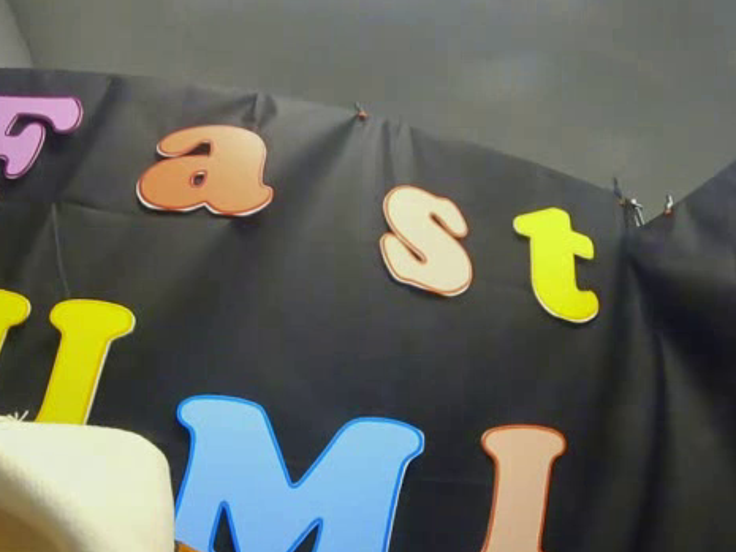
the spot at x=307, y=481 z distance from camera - 24.0 in
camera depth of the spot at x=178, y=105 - 36.1 in
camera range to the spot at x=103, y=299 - 25.7 in
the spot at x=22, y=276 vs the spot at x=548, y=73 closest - The spot at x=22, y=276
